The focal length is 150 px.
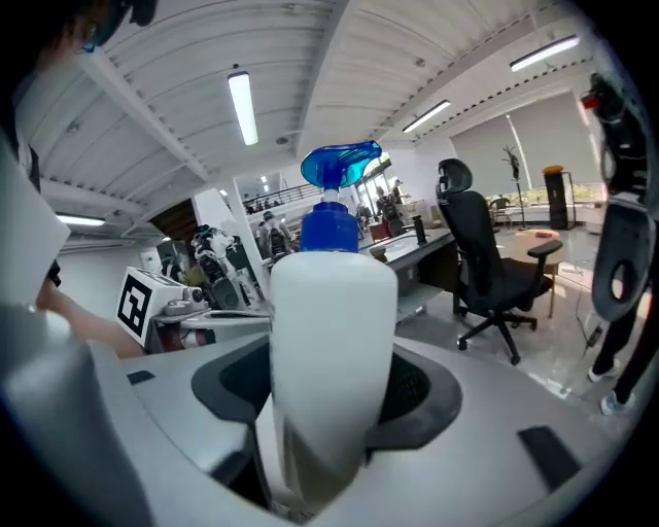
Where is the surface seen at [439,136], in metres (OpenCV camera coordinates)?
(3.061, -3.387, 3.080)

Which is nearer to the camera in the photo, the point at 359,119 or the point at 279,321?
the point at 279,321

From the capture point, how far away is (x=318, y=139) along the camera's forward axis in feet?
9.125

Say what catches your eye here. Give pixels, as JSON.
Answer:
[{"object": "bottle", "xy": [332, 349]}]

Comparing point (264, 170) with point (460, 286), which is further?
point (264, 170)

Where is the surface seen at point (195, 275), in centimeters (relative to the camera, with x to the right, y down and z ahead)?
(-277.3, 33.2, 269.9)

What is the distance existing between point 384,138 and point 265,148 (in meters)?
2.997

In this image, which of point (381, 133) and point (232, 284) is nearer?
point (232, 284)

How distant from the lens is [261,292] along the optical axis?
10.375 feet

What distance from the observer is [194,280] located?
268.8 centimetres

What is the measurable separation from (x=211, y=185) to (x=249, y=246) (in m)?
1.487

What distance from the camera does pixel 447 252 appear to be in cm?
107.7

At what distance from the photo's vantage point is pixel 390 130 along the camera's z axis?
2653 mm

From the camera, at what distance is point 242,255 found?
3.023 m

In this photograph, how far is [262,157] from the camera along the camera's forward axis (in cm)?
276.4

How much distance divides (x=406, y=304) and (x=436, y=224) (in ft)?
14.079

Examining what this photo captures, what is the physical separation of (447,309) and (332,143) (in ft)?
12.384

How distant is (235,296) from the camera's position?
1.926m
